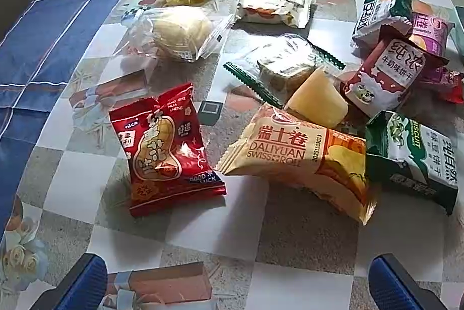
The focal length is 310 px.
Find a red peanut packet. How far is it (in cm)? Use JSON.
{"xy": [157, 131], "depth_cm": 20.6}
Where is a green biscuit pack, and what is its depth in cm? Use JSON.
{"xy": [409, 156], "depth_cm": 17.0}
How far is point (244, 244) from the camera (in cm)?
20.6
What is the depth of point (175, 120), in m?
0.21
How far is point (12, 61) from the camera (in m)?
0.38
